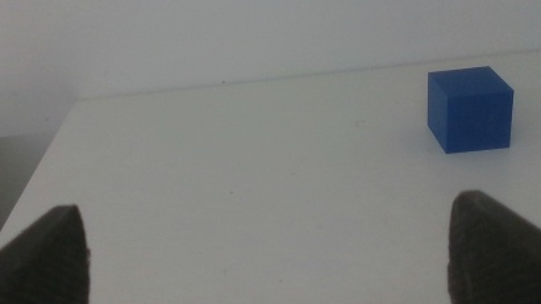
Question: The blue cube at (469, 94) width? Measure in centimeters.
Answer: 6.5 cm

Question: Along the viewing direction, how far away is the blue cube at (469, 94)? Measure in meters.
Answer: 0.459 m

